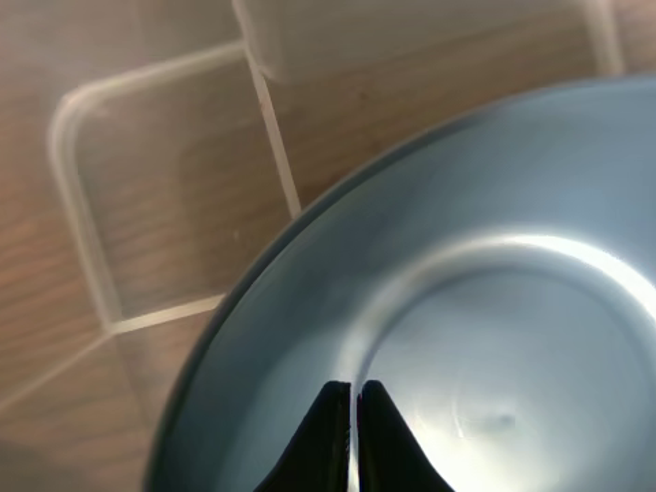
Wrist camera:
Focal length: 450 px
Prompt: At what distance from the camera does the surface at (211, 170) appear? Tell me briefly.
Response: The surface at (211, 170) lies at roughly 0.142 m from the camera.

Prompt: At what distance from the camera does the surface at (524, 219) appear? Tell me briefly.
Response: The surface at (524, 219) lies at roughly 0.133 m from the camera.

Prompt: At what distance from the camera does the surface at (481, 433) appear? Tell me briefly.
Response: The surface at (481, 433) lies at roughly 0.140 m from the camera.

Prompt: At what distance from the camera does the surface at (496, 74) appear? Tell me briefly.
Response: The surface at (496, 74) lies at roughly 0.135 m from the camera.

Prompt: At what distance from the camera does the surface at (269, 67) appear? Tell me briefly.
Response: The surface at (269, 67) lies at roughly 0.138 m from the camera.

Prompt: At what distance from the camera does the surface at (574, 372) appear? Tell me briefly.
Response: The surface at (574, 372) lies at roughly 0.138 m from the camera.

